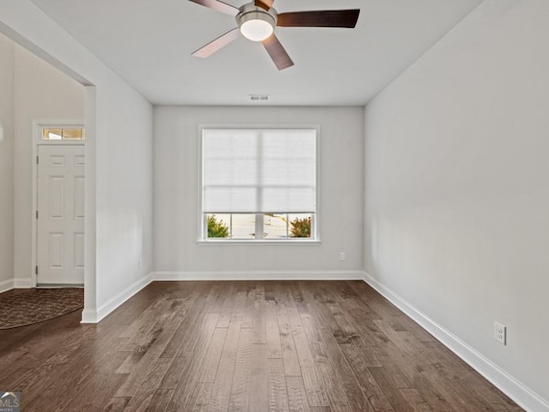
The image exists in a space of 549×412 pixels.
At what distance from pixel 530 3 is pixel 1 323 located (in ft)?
16.7

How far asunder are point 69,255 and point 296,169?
3.54 meters

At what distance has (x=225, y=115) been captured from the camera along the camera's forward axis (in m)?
5.49

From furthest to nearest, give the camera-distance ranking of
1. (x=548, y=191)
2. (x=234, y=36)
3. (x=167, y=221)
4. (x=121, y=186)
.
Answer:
1. (x=167, y=221)
2. (x=121, y=186)
3. (x=234, y=36)
4. (x=548, y=191)

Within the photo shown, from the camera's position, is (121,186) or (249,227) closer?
(121,186)

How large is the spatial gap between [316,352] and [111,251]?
8.31ft

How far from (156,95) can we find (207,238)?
7.34 ft

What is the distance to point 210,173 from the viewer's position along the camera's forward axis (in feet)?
18.1

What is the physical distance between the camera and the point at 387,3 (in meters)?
2.70

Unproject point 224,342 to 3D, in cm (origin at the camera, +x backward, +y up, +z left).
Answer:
(-312, -119, 44)

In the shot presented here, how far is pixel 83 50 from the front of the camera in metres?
3.40

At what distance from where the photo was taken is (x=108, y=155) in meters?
3.89

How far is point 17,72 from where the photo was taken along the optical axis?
16.2 feet

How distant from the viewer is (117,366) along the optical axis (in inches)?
104

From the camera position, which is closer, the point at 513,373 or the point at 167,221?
the point at 513,373

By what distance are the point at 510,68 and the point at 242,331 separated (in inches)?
117

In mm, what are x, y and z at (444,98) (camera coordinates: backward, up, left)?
(-3192, 950, -1505)

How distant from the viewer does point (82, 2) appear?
2.66 meters

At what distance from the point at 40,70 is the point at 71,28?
2518mm

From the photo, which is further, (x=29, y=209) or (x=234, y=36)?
(x=29, y=209)

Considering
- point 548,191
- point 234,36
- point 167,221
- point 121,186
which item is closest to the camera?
point 548,191

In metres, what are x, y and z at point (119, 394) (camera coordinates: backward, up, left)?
(-2.26, -1.20, 0.99)

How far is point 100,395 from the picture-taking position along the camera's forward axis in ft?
7.36
